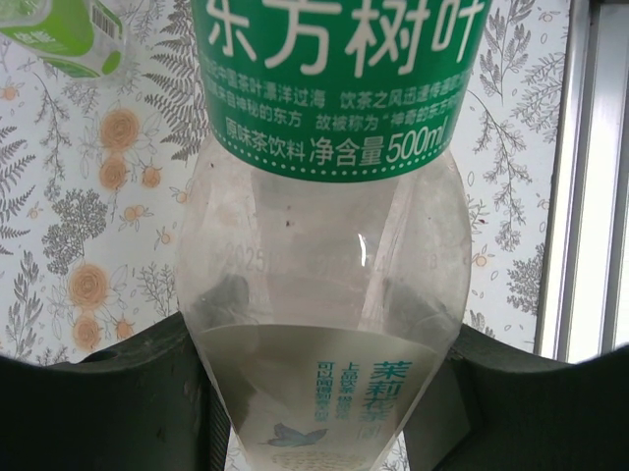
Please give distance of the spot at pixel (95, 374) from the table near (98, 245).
around 34.2 cm
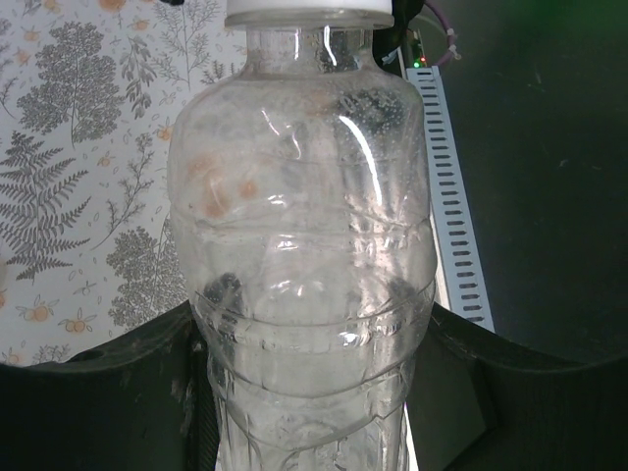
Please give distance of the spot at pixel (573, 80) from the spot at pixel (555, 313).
around 29.2 cm
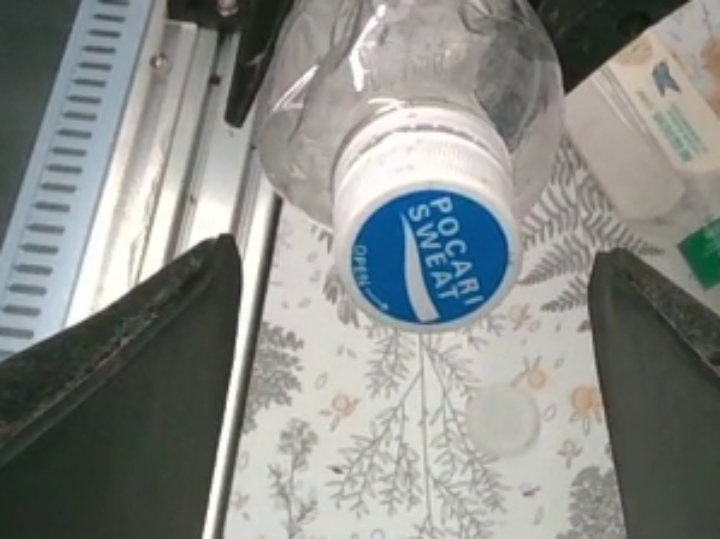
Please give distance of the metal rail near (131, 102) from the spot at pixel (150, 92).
around 1.2 cm
